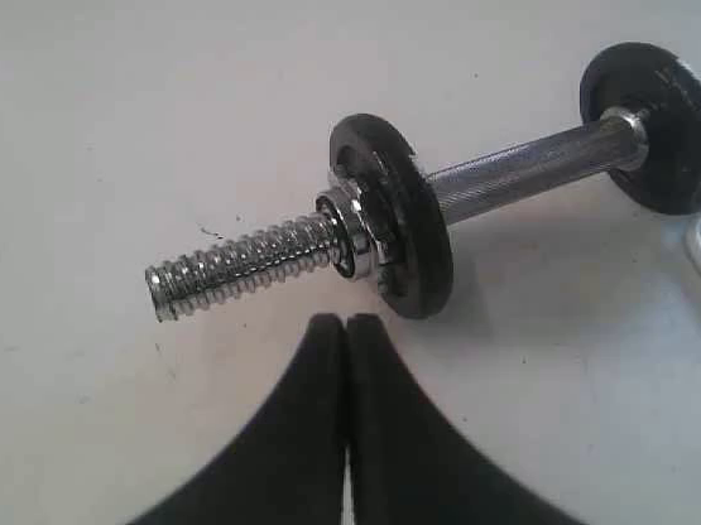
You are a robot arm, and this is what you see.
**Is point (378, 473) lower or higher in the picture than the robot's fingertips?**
lower

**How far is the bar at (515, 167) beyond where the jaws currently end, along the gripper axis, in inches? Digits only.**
5.5

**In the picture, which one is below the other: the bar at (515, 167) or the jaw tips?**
the jaw tips

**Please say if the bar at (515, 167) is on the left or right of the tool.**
right

